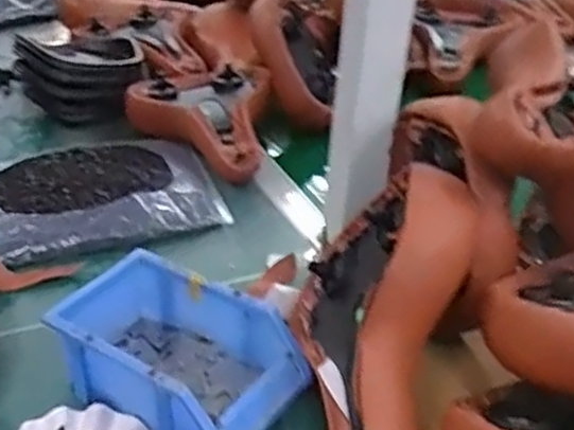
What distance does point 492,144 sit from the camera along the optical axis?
51.4cm

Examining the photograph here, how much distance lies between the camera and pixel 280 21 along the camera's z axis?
3.295ft

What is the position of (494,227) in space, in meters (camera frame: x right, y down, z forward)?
(0.151, 0.011, 0.584)

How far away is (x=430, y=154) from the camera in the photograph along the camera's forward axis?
64.2 cm

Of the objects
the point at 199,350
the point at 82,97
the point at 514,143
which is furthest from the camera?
the point at 82,97

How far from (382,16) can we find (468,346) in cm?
27.8

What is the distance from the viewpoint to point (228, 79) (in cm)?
106.7

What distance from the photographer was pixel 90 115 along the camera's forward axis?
1075 mm

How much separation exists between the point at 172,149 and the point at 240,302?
17.19 inches

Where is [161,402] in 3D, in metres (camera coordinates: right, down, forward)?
(-0.090, 0.135, 0.529)

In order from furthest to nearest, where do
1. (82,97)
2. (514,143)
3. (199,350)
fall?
(82,97) > (199,350) > (514,143)

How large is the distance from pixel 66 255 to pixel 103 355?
258mm

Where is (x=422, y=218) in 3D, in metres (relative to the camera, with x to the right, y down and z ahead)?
(0.089, 0.004, 0.524)

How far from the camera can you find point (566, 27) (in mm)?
1296

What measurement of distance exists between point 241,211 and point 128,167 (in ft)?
0.47

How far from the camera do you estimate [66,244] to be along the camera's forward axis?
2.538 feet

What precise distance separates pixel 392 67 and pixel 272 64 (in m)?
0.35

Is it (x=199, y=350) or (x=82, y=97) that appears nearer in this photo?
(x=199, y=350)

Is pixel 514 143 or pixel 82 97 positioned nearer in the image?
pixel 514 143

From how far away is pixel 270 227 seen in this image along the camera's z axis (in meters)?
0.83

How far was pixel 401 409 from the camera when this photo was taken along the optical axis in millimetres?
506

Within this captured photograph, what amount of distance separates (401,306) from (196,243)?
350 millimetres
